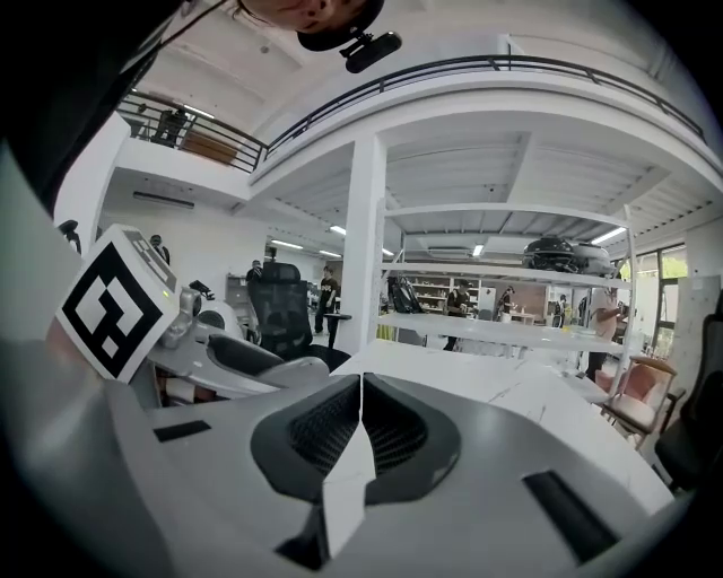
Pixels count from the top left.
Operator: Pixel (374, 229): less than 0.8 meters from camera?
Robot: nope
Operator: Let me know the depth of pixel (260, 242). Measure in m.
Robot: approx. 3.86 meters
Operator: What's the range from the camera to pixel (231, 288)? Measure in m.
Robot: approx. 3.33 meters
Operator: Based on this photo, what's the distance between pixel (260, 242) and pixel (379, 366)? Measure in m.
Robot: approx. 4.53 meters
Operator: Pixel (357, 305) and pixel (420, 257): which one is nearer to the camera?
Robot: pixel (357, 305)
